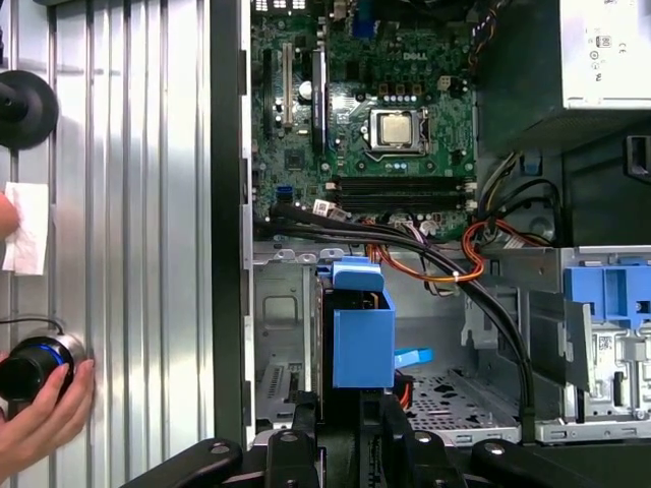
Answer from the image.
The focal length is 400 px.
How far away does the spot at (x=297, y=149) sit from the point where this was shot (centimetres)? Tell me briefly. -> The spot at (x=297, y=149) lies at roughly 42.9 centimeters from the camera.
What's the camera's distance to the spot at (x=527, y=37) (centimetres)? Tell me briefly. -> From the viewpoint of this photo, the spot at (x=527, y=37) is 34.4 centimeters away.
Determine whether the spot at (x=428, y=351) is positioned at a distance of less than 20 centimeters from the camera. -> no
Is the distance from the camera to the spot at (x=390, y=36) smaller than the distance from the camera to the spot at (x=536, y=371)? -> no
